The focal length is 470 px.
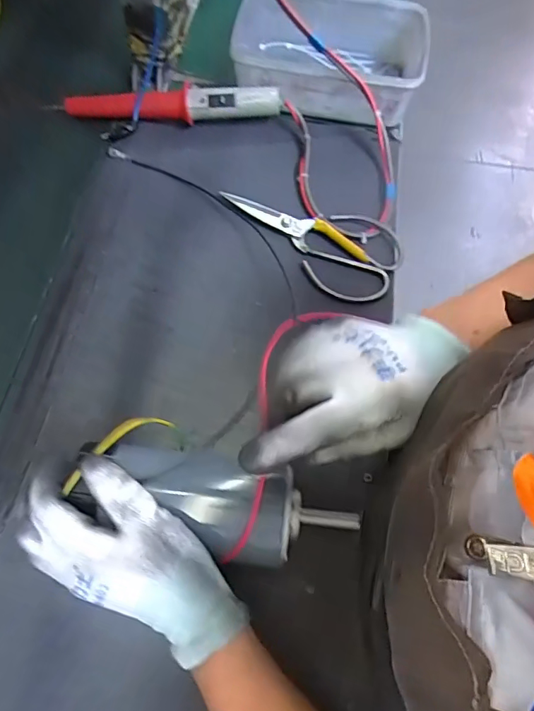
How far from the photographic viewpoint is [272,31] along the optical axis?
2.119 feet

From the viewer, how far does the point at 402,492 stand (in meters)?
0.247

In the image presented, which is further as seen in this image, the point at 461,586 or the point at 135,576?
the point at 135,576

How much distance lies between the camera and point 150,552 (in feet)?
0.904

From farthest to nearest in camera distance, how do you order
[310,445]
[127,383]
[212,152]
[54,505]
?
[212,152]
[127,383]
[54,505]
[310,445]

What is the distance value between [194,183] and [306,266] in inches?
6.59

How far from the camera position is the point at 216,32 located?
658 mm

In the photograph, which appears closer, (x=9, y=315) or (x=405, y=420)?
(x=405, y=420)

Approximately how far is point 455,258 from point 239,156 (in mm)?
1141

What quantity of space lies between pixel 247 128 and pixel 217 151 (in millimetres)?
55

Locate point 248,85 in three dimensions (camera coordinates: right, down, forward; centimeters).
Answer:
(-2.3, -33.0, 57.3)

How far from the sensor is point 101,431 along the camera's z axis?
0.401 metres

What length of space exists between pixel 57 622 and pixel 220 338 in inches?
10.43

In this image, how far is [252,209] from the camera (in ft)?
1.675

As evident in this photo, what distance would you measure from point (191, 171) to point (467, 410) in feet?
1.439

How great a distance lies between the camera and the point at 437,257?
150.2 cm

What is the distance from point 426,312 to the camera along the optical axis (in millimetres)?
336

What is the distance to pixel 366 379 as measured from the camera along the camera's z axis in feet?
0.874

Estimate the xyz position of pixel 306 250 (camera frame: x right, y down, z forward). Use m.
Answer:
(0.042, -0.111, 0.498)

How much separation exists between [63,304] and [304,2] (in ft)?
1.756

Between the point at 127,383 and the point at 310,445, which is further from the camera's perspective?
the point at 127,383

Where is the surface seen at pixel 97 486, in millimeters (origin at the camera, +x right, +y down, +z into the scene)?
(-106, 82, 293)

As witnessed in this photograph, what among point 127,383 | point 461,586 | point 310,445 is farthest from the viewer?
point 127,383
